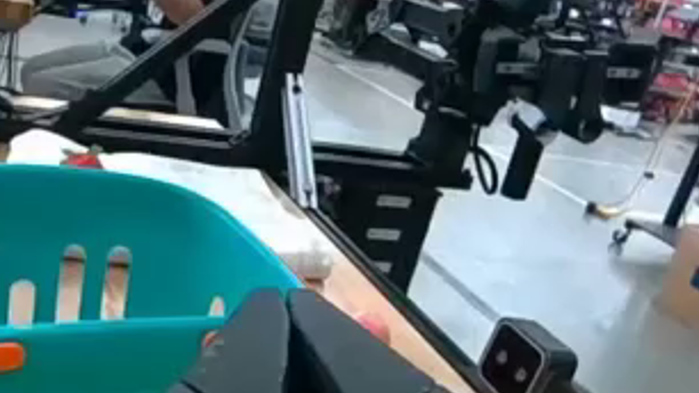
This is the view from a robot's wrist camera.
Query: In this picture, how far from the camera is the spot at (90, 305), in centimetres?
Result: about 40.3 centimetres
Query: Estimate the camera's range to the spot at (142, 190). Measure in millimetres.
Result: about 407 millimetres
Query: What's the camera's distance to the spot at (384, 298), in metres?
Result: about 0.597 metres
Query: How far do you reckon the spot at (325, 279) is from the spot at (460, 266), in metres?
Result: about 2.482 metres
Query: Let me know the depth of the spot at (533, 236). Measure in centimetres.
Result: about 363.0 centimetres
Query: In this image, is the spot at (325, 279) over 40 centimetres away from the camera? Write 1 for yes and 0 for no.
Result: 1
